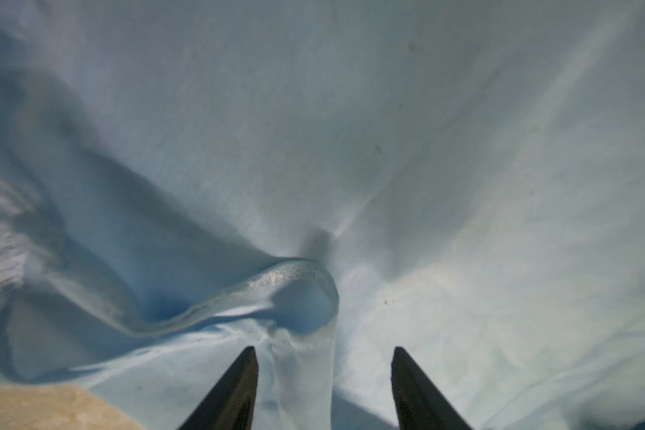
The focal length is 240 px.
State the gripper-frame displacement from the fingertips to the light blue shirt at (471, 146). Tell me briefly.
=> Head 63 millimeters to the right, 67 millimeters up and 41 millimeters forward.
